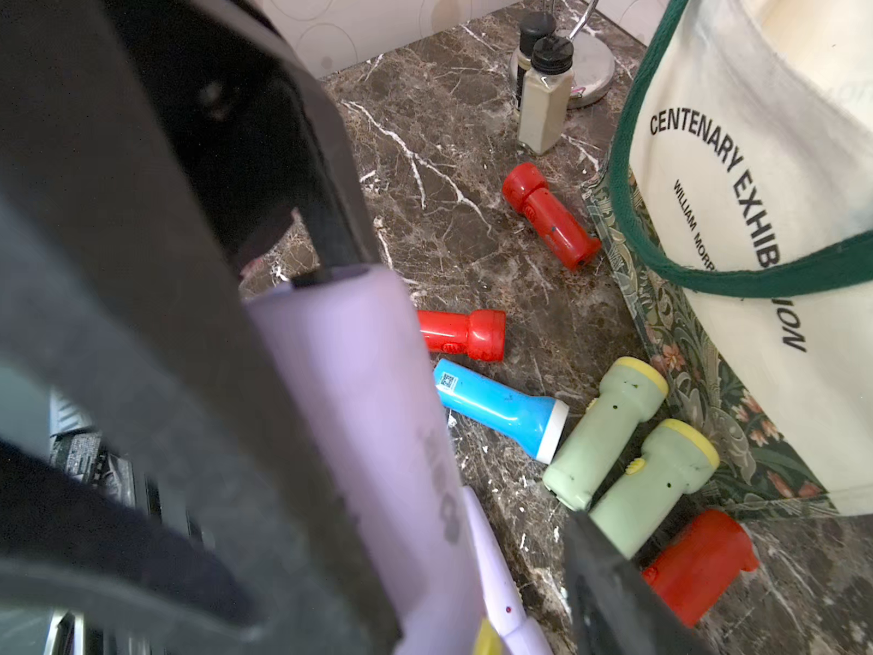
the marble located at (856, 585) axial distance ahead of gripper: 3.8 in
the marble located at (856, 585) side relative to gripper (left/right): right
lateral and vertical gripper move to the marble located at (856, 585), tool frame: 11.6 in right, then 7.3 in down
